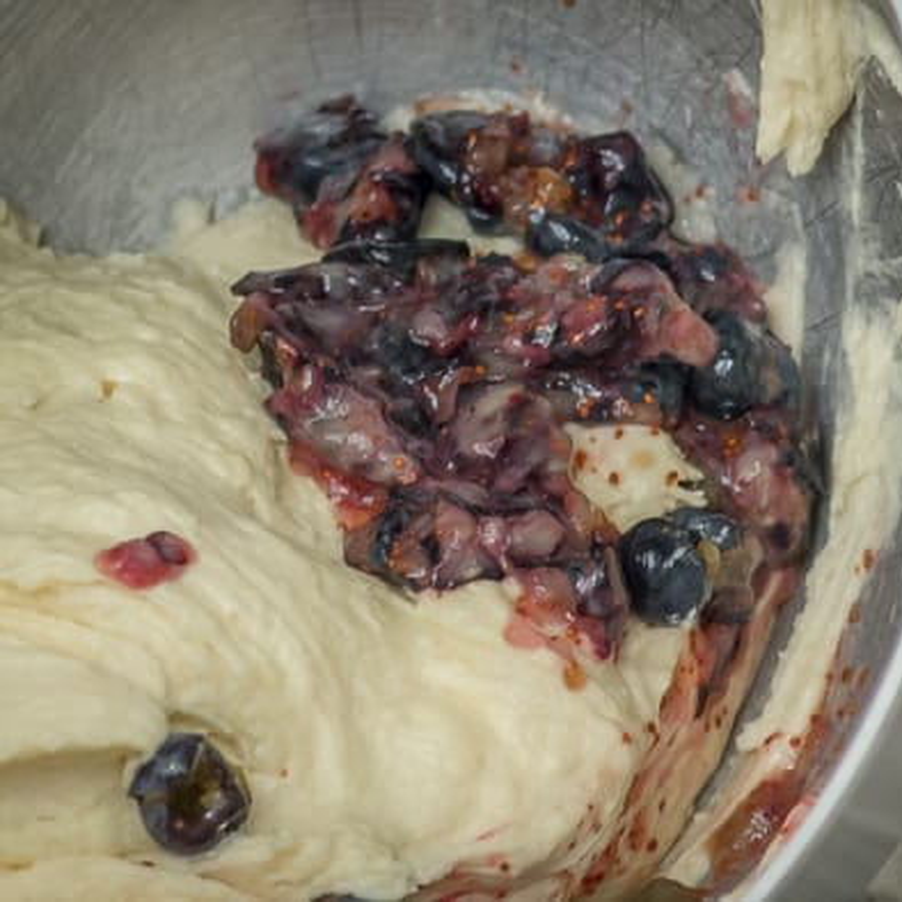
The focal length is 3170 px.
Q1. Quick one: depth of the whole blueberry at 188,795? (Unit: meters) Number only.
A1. 0.366

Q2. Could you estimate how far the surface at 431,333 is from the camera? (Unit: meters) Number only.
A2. 0.410

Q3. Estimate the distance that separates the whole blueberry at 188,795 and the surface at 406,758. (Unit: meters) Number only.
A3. 0.030

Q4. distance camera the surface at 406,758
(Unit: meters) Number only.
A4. 0.386

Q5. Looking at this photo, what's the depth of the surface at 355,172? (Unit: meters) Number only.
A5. 0.438

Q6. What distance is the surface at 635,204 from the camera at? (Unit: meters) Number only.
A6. 0.436

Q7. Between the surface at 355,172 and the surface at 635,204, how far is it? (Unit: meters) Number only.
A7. 0.039

